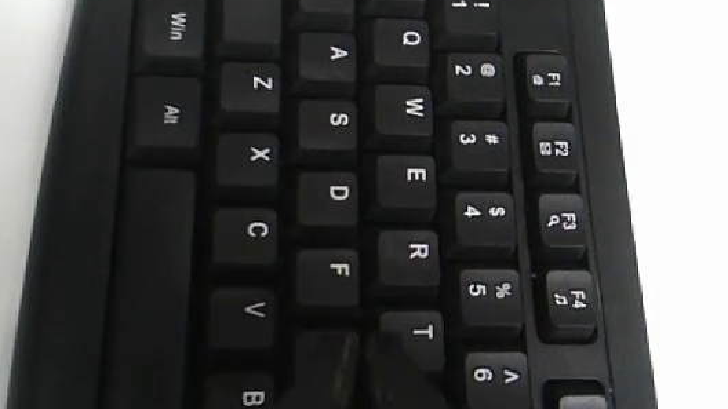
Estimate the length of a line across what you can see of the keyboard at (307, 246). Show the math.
Actual size ≈ 14.5 cm
Opposite edges: (29, 256), (631, 235)
Apparent size = sqrt((631 - 29)^2 + (256 - 235)^2) = 602 px
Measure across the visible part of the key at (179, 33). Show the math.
Actual size ≈ 1.7 cm
Opposite edges: (137, 32), (204, 35)
Apparent size = sqrt((204 - 137)^2 + (35 - 32)^2) = 67 px
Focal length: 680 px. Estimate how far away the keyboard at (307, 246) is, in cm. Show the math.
Depth = focal length * actual size / apparent size = 680 * 14.5 / 602 = 16.4 cm
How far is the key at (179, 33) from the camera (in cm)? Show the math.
Depth = focal length * actual size / apparent size = 680 * 1.7 / 67 = 17.3 cm
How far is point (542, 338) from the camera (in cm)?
16.0
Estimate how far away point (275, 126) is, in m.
0.17
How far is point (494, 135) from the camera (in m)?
0.17
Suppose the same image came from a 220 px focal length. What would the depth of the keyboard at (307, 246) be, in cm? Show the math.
Depth = focal length * actual size / apparent size = 220 * 14.5 / 602 = 5.3 cm
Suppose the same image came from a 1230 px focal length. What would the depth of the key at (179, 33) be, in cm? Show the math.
Depth = focal length * actual size / apparent size = 1230 * 1.7 / 67 = 31.2 cm
